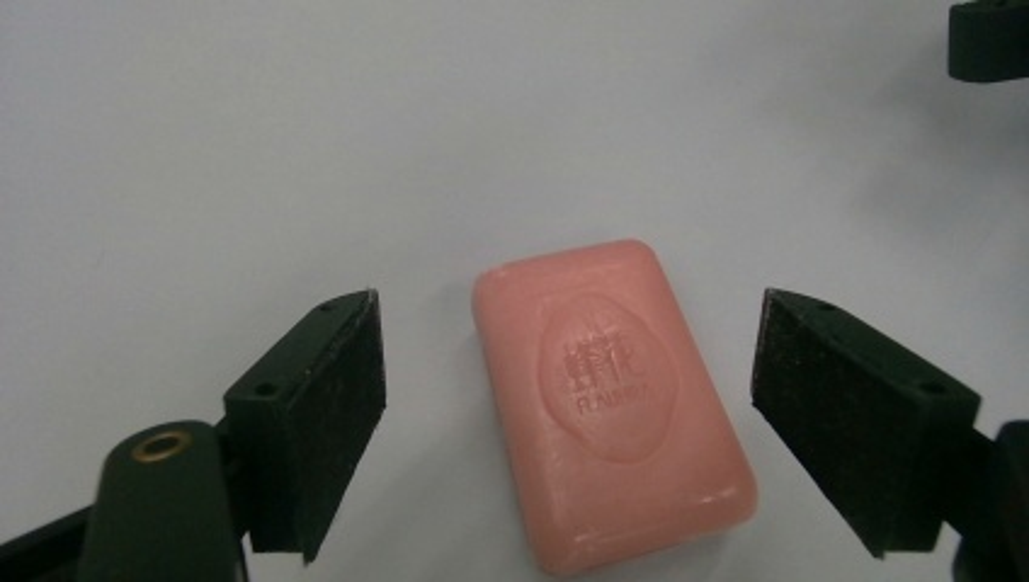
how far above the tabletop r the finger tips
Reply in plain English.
The tips are 43 mm up.

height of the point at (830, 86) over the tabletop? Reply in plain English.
It's 0 mm up.

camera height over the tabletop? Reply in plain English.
It's 144 mm up.

